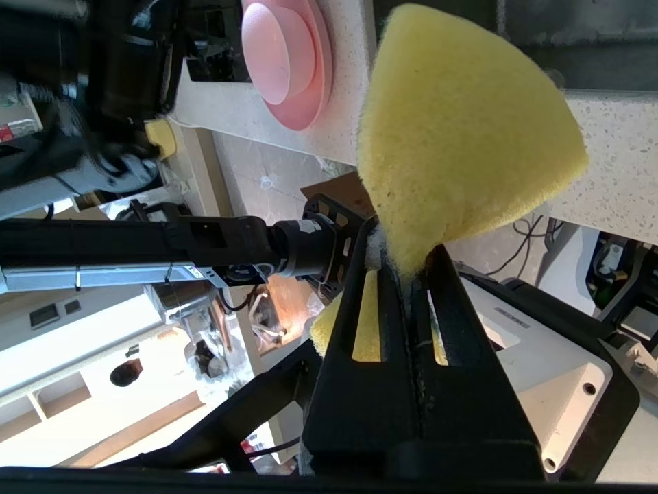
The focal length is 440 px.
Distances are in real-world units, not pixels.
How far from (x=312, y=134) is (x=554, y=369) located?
0.44 metres

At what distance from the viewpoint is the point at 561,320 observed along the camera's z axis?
480mm

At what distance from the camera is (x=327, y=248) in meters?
0.68

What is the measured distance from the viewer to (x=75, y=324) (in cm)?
309.3

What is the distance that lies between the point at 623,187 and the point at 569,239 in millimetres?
831

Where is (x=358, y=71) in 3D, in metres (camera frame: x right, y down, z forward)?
(0.035, -0.203, 0.510)

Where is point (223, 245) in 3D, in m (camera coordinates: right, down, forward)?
(-0.130, -0.002, 0.558)

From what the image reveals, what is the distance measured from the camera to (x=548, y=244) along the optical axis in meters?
1.10

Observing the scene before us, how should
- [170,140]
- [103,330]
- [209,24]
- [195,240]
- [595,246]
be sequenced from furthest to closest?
[103,330] → [170,140] → [595,246] → [209,24] → [195,240]

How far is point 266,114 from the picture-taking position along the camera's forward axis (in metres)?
0.74

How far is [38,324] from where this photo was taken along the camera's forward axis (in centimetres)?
305.1

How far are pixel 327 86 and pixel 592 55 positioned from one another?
297 mm

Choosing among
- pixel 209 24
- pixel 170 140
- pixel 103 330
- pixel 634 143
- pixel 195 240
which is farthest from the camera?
pixel 103 330

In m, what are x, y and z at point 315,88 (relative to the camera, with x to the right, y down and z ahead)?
(-0.017, -0.202, 0.569)

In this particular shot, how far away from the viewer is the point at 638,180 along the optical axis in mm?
297

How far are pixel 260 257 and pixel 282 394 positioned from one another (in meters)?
0.27

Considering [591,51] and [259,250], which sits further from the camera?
[259,250]

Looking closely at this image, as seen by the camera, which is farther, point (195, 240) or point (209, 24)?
point (209, 24)

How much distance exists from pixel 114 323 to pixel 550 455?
131.73 inches

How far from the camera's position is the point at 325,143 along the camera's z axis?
62.4cm

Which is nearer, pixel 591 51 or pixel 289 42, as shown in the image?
pixel 591 51

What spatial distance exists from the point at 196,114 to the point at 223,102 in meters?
0.19

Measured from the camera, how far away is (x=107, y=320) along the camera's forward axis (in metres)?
3.21
